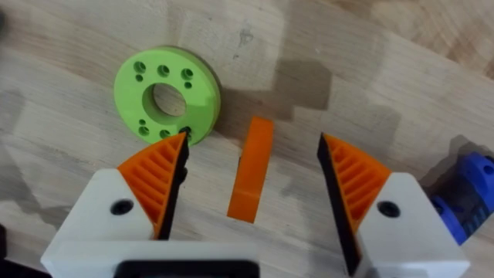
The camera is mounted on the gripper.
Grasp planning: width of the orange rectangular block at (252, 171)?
2.0cm
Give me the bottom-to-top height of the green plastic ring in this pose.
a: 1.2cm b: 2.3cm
b: 2.3cm
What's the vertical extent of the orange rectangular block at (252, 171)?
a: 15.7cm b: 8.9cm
b: 8.9cm
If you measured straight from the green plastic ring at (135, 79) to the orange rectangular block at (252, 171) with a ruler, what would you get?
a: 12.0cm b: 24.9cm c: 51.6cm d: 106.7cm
a: 12.0cm
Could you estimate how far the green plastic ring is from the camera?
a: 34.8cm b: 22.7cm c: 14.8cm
b: 22.7cm
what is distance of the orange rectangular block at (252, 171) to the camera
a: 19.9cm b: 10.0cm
a: 19.9cm
